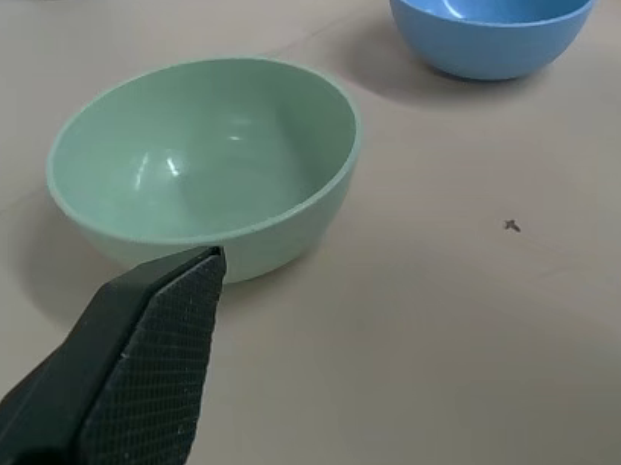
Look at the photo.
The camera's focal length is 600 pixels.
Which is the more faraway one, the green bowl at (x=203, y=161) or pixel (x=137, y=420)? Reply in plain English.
Between the green bowl at (x=203, y=161) and pixel (x=137, y=420), the greater distance from the camera belongs to the green bowl at (x=203, y=161).

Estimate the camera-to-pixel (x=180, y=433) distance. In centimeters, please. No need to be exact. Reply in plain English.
Pixel (x=180, y=433) has a depth from the camera of 8 centimetres.

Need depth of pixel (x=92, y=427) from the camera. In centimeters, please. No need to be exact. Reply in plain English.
Pixel (x=92, y=427) is at a depth of 6 centimetres.

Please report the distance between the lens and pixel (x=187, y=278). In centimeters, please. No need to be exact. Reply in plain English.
The camera sees pixel (x=187, y=278) at a depth of 9 centimetres.

